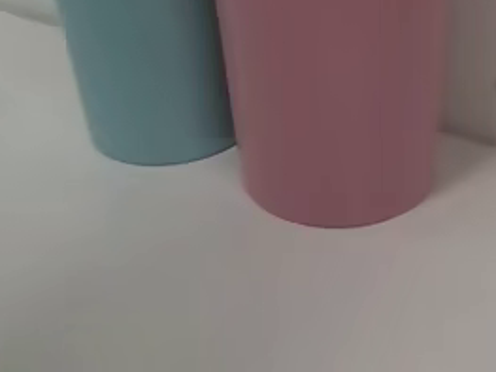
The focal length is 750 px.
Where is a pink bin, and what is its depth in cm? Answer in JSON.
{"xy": [330, 0], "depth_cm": 42.4}
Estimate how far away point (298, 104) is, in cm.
46.7
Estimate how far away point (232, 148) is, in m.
0.605
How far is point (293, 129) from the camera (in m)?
0.479
